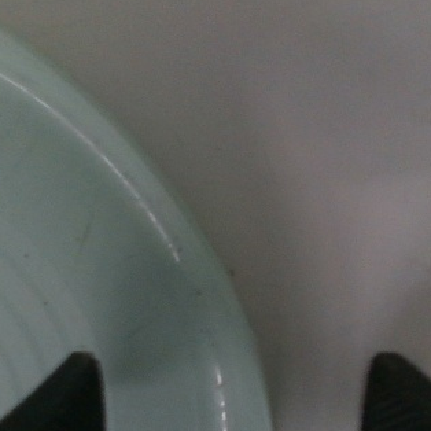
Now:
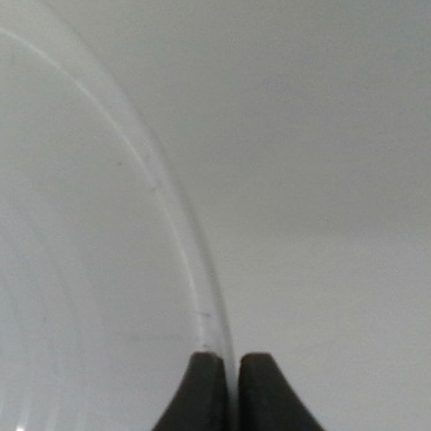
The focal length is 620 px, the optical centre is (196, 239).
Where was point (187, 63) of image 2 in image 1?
out of view
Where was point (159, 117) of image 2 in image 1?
out of view
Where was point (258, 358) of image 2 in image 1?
on the gripper
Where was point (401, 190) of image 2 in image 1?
out of view
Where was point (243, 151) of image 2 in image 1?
out of view
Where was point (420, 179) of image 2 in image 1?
out of view
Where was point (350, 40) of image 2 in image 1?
out of view
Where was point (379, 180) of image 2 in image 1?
out of view
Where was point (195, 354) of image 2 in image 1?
on the gripper
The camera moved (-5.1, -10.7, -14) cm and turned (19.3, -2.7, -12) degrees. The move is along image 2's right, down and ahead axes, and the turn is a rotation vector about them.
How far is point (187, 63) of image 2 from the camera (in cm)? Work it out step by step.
In image 1: out of view, so can't triangulate
Depth by eye ≈ 29.9 cm
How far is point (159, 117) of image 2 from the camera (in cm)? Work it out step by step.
In image 1: out of view, so can't triangulate
Depth by eye ≈ 30.0 cm
